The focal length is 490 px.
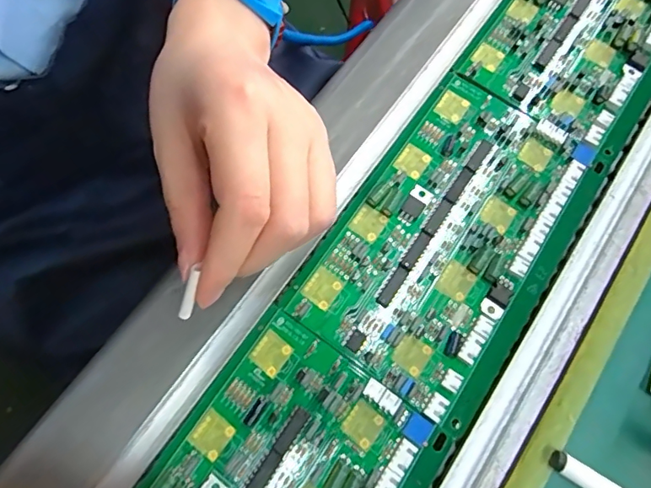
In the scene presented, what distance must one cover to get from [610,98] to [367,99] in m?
0.132

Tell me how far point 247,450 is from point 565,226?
179mm

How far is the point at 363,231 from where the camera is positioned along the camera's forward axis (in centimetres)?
24.3

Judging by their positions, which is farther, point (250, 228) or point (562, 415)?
point (562, 415)

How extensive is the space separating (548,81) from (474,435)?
0.595 ft

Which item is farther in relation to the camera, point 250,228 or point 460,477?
point 460,477

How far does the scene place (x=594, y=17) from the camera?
0.261 m

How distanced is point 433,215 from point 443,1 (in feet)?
0.406

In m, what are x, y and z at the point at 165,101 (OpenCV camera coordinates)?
(-0.063, -0.057, 0.192)

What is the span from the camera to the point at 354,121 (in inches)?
9.62

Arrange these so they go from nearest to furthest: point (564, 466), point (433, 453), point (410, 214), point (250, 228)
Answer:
point (250, 228) < point (564, 466) < point (433, 453) < point (410, 214)

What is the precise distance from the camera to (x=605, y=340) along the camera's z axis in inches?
8.28

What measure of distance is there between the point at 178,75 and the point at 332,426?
0.158 m

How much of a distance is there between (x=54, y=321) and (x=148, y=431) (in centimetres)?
20.8

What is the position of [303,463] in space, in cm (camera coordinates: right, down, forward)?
(-0.8, 9.0, 21.9)

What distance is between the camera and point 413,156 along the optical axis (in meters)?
0.249

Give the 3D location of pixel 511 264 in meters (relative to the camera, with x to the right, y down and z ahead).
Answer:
(0.089, 0.009, 0.232)

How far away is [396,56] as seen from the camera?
0.252 metres

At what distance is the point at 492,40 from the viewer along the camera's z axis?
0.264 m

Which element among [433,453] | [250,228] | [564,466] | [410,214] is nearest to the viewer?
[250,228]

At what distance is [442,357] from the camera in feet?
0.742

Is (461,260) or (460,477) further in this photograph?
(461,260)

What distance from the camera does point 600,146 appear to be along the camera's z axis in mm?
243
